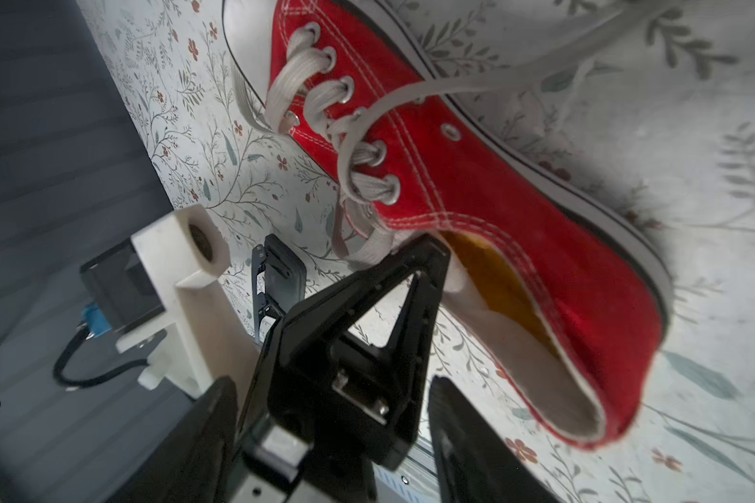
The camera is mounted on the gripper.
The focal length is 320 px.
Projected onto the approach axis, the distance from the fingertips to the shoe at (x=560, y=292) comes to 0.7 inches.
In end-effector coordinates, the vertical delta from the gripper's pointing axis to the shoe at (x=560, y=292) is 0.8 inches up.
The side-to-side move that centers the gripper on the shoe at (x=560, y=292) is 2.8 inches to the right.
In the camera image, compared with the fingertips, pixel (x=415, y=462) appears lower.
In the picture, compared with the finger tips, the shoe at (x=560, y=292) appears higher.
